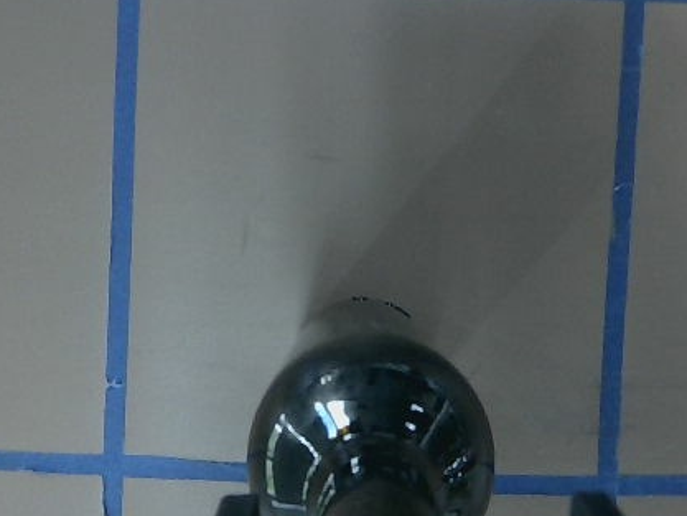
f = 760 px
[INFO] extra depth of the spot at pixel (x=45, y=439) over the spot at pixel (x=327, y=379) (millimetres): 157
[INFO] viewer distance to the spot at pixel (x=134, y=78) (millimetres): 363
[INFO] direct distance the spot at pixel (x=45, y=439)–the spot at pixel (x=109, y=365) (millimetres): 48
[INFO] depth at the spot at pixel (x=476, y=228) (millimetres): 368
